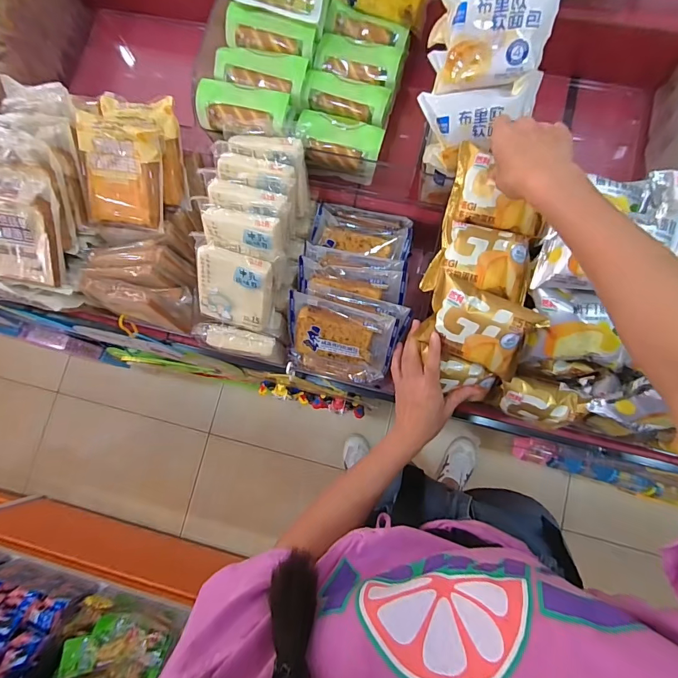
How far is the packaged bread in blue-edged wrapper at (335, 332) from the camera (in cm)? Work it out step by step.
Endpoints: (289, 328), (391, 355)
True span ≈ 15.5 cm
Apparent span = √((391 - 289)² + (355 - 328)²) = 106 px
Focal length ≈ 400 px
Distance = focal length × true span / apparent span = 400 × 15.5 / 106 = 58.5 cm
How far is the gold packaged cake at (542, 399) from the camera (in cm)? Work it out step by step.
Endpoints: (500, 388), (587, 412)
True span ≈ 11.5 cm
Apparent span = √((587 - 500)² + (412 - 388)²) = 90 px
Distance = focal length × true span / apparent span = 400 × 11.5 / 90 = 51.1 cm
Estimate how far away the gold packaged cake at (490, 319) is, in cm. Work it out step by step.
Endpoints: (440, 276), (546, 325)
True span ≈ 13.9 cm
Apparent span = √((546 - 440)² + (325 - 276)²) = 117 px
Distance = focal length × true span / apparent span = 400 × 13.9 / 117 = 47.5 cm
